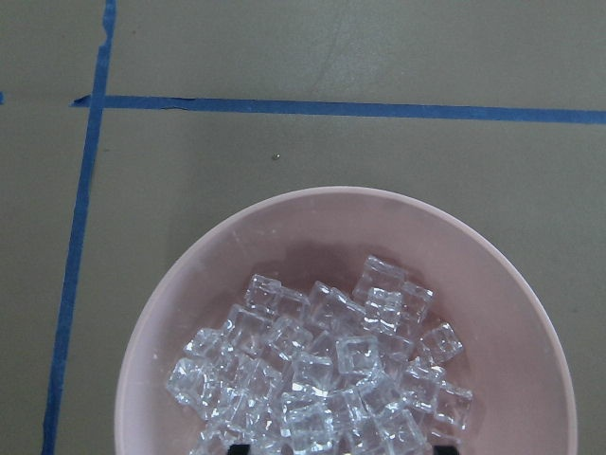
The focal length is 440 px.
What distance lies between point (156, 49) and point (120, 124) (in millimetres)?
65

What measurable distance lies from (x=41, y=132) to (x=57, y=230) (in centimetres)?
7.6

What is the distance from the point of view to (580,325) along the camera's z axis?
11.61 inches

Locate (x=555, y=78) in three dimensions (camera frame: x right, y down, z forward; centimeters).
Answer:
(18.8, -11.1, 32.7)

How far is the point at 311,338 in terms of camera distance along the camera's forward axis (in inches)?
10.05

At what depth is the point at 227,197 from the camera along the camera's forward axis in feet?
1.03

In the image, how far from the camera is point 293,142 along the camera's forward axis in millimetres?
320

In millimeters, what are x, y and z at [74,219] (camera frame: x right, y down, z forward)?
(-163, -5, 311)

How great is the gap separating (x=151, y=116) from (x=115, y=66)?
0.164 ft

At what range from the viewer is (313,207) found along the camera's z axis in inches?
8.74

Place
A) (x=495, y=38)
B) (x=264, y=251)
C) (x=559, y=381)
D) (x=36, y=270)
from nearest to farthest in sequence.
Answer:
(x=559, y=381) < (x=264, y=251) < (x=36, y=270) < (x=495, y=38)

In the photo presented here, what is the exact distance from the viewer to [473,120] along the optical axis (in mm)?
321

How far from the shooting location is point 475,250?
0.21 m

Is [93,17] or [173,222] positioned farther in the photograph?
[93,17]

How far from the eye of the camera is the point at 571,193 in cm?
31.1

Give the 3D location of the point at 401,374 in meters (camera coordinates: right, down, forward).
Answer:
(0.055, 0.085, 0.249)

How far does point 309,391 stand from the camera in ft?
0.79

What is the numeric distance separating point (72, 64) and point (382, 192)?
268 mm

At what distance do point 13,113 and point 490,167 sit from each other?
1.159 ft

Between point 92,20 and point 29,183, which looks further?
point 92,20

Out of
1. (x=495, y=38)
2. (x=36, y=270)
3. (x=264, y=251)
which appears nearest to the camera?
(x=264, y=251)

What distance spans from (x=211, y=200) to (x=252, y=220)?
106 mm

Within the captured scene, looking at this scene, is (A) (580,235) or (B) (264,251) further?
(A) (580,235)
